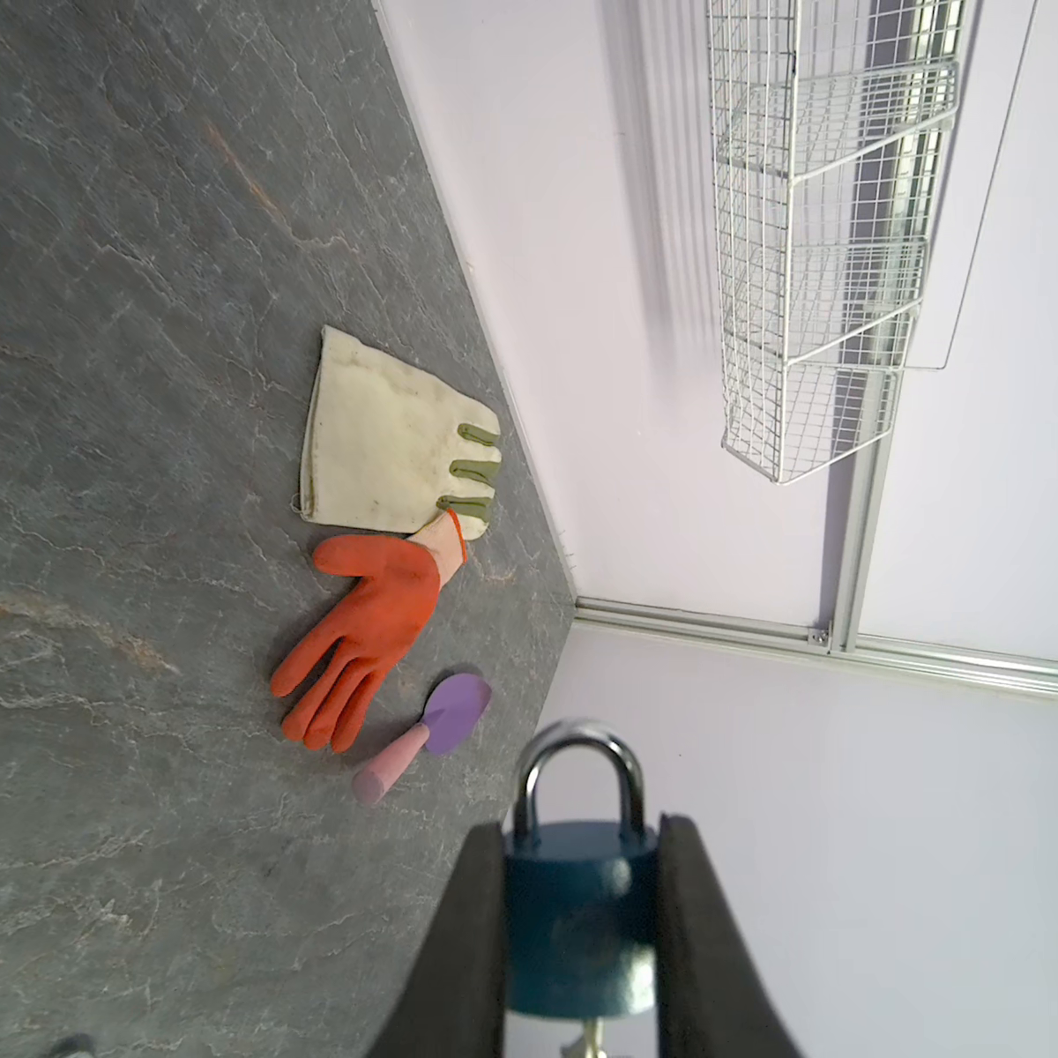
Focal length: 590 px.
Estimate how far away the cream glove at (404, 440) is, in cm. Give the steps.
True span ≈ 12.8 cm
Edges: (389, 530), (416, 369)
Span in pixels = sqrt((416 - 389)^2 + (530 - 369)^2) = 163 px
Distance = focal length * true span / span in pixels = 590 * 12.8 / 163 = 46.3 cm
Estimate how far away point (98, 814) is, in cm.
30.3
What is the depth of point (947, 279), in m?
0.469
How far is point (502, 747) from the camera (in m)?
0.731
